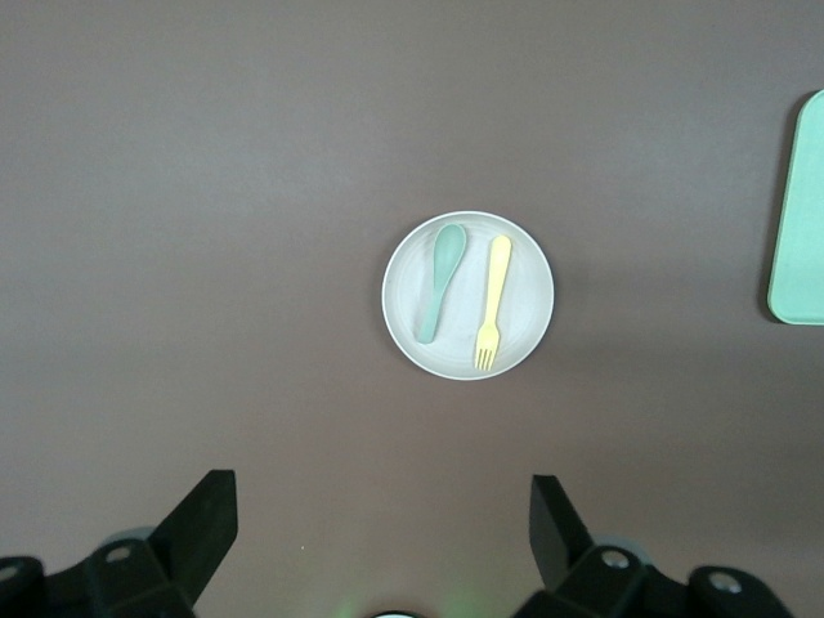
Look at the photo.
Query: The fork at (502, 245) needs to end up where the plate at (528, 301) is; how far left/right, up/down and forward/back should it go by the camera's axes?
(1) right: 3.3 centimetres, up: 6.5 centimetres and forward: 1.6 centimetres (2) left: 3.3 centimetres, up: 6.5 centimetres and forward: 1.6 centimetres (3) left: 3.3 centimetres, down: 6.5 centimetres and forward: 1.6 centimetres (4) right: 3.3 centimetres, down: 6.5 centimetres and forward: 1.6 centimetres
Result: 4
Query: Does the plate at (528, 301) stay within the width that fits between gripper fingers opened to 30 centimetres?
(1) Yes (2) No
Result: 1
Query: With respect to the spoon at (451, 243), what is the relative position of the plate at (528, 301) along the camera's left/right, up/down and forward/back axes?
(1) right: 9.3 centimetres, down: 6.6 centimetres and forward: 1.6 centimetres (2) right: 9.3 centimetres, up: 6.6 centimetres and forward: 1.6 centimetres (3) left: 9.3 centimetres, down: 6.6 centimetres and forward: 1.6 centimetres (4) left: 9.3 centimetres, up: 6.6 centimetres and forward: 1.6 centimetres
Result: 1
